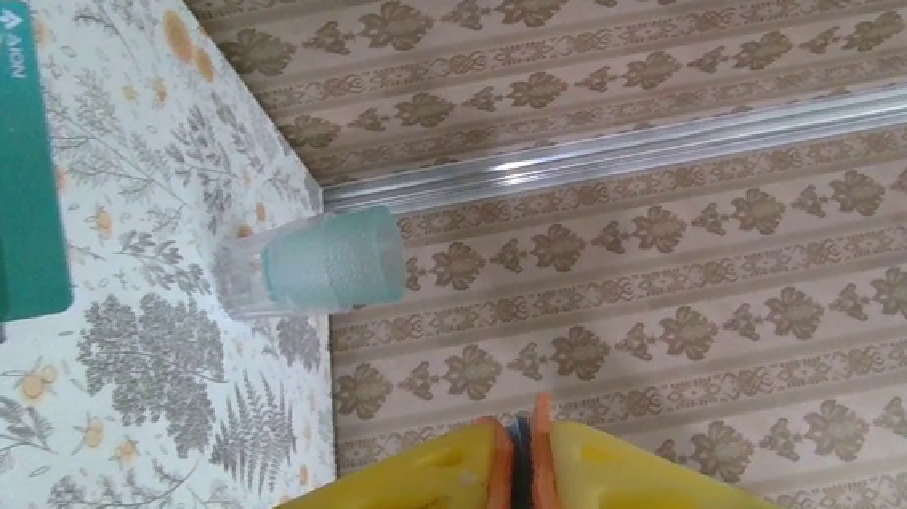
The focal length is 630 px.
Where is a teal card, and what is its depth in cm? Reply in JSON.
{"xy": [29, 245], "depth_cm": 16.1}
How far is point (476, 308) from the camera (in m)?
0.796
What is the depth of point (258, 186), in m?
0.605
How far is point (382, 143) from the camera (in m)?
0.776
